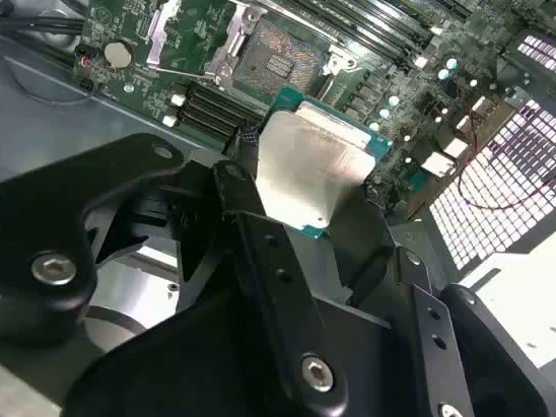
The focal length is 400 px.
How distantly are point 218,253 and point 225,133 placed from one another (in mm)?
263

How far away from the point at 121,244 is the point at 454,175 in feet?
0.96

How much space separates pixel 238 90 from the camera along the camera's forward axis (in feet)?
1.05

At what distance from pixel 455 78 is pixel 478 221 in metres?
0.11

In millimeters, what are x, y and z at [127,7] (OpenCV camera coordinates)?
(-109, -146, 285)

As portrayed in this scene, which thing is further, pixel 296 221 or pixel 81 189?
pixel 296 221

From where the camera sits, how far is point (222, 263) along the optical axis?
9.0cm

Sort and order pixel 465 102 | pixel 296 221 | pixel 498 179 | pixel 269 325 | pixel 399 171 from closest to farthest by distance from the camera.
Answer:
pixel 269 325, pixel 296 221, pixel 498 179, pixel 465 102, pixel 399 171

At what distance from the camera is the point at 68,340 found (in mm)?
61

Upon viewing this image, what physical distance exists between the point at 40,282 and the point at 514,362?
10.0 centimetres

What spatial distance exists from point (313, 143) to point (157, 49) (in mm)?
170

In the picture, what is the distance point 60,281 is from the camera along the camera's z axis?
60mm

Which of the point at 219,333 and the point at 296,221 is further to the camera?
the point at 296,221

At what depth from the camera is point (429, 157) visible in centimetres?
32.3

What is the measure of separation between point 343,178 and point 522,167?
18.4 cm

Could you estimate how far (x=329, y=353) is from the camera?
2.65 inches

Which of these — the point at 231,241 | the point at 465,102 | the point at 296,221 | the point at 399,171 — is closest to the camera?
the point at 231,241

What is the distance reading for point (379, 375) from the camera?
7.7 centimetres

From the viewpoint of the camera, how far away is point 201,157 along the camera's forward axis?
11.9cm

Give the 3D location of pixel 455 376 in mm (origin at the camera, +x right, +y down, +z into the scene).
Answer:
(34, 32, 78)

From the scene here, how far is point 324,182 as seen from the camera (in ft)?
0.48

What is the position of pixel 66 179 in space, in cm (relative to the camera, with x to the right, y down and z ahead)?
(-4.2, -0.6, 8.0)

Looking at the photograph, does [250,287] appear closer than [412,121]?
Yes
